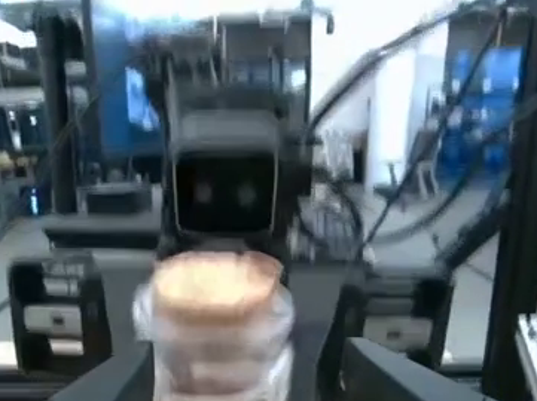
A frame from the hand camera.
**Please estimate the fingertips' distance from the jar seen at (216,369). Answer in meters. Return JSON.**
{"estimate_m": 0.008}

